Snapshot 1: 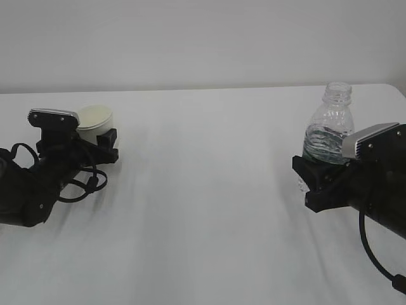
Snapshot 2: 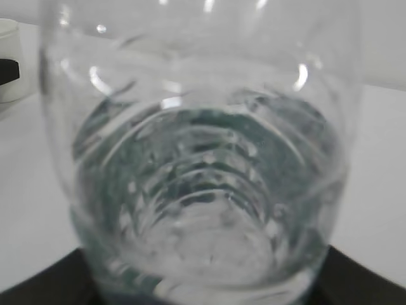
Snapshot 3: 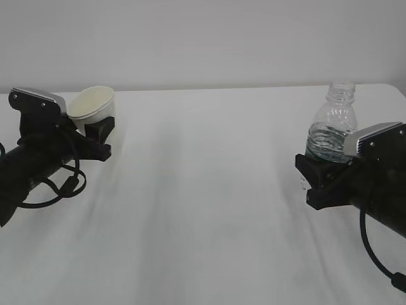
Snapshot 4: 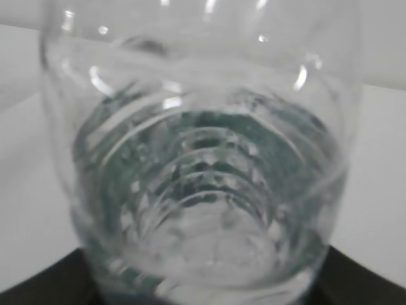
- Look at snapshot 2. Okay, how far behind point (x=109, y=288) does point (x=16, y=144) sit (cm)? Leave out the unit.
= 25.1
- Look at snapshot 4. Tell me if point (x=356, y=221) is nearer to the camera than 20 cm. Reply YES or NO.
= NO
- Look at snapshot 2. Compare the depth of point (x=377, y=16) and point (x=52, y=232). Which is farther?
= point (x=377, y=16)
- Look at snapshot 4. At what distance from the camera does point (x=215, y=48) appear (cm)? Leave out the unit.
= 39.2
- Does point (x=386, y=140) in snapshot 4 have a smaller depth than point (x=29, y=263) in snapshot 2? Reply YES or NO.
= NO
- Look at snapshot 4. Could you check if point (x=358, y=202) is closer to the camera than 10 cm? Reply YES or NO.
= NO
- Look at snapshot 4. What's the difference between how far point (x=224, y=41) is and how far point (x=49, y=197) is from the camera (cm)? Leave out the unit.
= 12.3
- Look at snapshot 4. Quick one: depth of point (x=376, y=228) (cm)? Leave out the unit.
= 24.7
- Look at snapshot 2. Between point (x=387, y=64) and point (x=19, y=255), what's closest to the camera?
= point (x=19, y=255)
